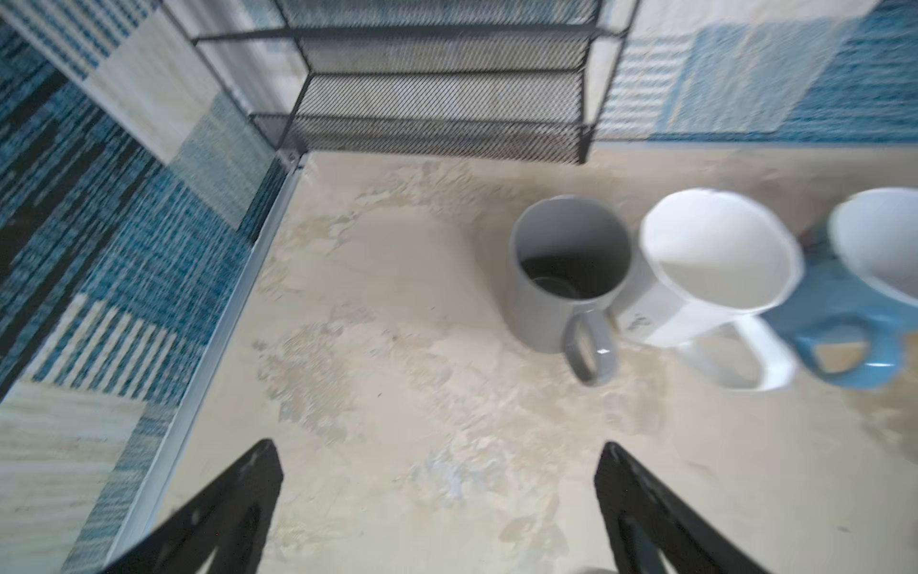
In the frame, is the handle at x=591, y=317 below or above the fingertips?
In the frame, the handle at x=591, y=317 is above the fingertips.
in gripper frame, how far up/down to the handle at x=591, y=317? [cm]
Move 2.2 centimetres down.
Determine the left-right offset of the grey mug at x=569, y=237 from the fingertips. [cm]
About 10.1 centimetres right.
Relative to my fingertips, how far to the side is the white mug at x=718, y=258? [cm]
Roughly 19.3 centimetres right.
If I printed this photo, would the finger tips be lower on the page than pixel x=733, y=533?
No.
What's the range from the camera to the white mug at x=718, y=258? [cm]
Estimated at 22.4 centimetres.
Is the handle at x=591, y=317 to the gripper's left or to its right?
Right!
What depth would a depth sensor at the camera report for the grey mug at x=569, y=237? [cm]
Approximately 25.9 centimetres.
